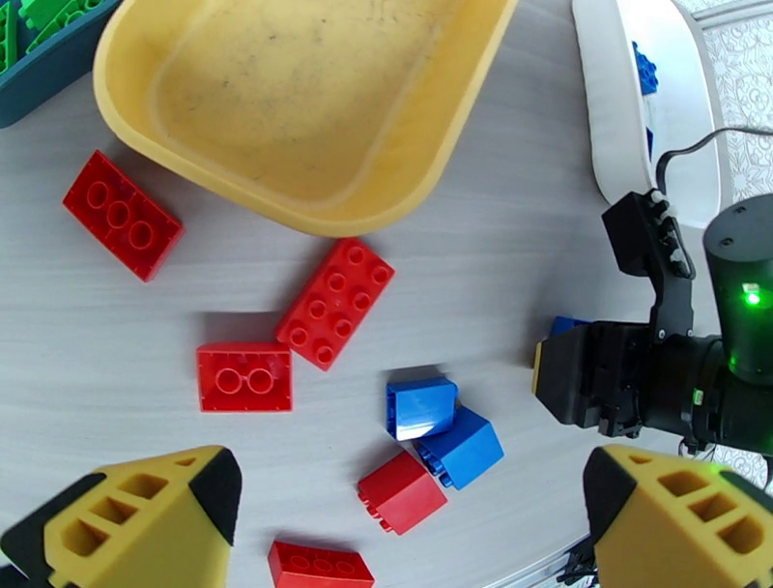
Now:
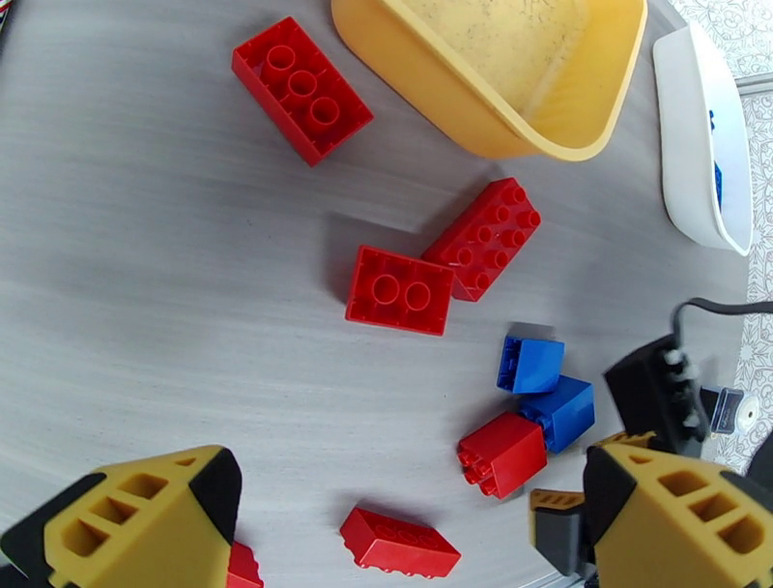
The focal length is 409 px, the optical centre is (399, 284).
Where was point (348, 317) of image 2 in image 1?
[202, 409]
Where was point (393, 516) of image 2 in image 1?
[312, 546]
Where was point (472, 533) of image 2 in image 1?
[401, 553]
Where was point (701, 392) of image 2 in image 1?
hidden
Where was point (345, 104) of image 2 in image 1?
[157, 223]
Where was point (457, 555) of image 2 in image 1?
[371, 580]
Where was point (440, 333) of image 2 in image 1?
[289, 409]
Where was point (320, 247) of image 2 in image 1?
[179, 345]
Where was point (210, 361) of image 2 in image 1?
[126, 445]
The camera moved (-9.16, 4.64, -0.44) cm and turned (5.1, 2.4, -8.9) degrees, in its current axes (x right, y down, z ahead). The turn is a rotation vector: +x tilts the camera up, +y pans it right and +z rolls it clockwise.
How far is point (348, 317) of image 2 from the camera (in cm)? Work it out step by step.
In image 1: (202, 409)
Lens distortion: too large to triangulate
Depth ≈ 16.7 cm
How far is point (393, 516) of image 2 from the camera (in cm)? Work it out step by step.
In image 1: (312, 546)
Lens distortion: too large to triangulate
Depth ≈ 20.8 cm
